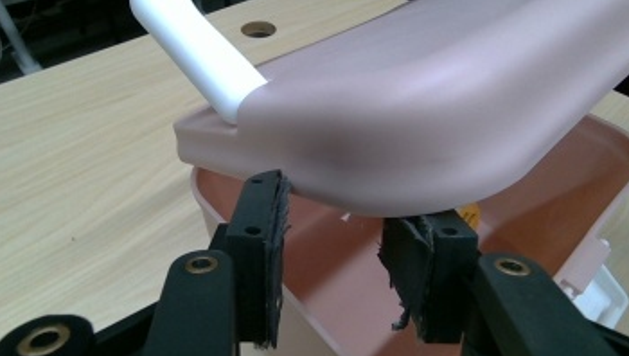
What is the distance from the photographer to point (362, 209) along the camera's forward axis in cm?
9.1

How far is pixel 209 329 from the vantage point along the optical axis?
5.5cm

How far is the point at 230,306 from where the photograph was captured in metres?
0.060

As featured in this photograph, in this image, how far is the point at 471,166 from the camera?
83 mm

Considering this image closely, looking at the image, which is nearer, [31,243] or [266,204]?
[266,204]

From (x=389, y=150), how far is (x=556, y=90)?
0.049 metres

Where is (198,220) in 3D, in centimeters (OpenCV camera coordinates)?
(-9.9, 3.6, 32.7)

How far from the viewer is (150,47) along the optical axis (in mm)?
508

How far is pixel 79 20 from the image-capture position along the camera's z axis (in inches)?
70.23

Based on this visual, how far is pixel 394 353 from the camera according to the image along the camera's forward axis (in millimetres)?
261

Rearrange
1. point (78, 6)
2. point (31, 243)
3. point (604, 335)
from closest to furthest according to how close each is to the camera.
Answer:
point (604, 335) → point (31, 243) → point (78, 6)

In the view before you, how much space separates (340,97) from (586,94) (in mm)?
72

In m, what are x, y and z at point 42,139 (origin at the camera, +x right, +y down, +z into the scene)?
(-0.273, -0.039, 0.380)

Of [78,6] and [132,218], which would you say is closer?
[132,218]

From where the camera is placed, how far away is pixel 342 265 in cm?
30.3

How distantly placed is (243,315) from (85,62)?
0.514m

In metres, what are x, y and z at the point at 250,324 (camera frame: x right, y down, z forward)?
(-0.013, 0.029, 0.076)

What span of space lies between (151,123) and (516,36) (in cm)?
38.5

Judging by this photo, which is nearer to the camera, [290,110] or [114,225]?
[290,110]

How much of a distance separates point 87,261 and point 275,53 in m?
0.340

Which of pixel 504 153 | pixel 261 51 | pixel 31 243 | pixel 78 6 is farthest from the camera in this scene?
pixel 78 6

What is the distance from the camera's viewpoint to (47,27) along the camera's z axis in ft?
5.711

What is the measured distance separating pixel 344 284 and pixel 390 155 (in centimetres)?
22.9
